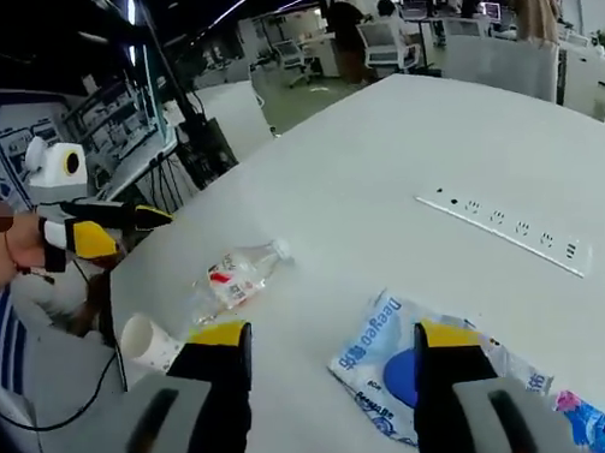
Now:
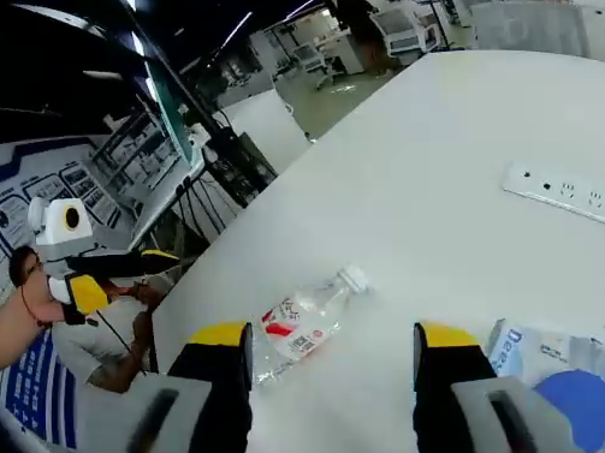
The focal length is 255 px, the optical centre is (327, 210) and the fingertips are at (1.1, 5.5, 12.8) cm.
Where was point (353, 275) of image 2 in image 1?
[281, 246]
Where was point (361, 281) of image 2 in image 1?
[286, 252]
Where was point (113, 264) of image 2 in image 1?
[108, 215]
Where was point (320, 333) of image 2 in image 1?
[250, 285]
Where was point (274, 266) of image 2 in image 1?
[222, 236]
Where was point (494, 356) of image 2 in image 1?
[375, 315]
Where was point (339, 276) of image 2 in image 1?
[270, 245]
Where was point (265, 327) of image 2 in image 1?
[209, 275]
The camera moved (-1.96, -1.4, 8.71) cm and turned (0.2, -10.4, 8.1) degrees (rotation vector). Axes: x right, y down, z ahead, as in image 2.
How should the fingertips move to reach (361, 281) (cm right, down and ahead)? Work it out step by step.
Same point in image 1: (286, 252)
Lens distortion: too large to triangulate
Depth ≈ 24.1 cm
Right of the camera ≈ 3.4 cm
Down from the camera ≈ 7.0 cm
Offset = (right, down, depth) - fingertips = (3.4, 7.0, 24.1) - (1.1, 5.5, 12.8) = (2.3, 1.5, 11.3) cm
If I closed now, would that point be between the fingertips? no
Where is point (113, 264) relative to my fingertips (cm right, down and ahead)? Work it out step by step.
Same point in image 1: (108, 215)
Lens distortion: too large to triangulate
Depth ≈ 20.5 cm
Right of the camera ≈ -24.0 cm
Down from the camera ≈ 6.1 cm
Offset = (right, down, depth) - fingertips = (-24.0, 6.1, 20.5) - (1.1, 5.5, 12.8) = (-25.1, 0.6, 7.7) cm
If I closed now, would that point be between the fingertips? no
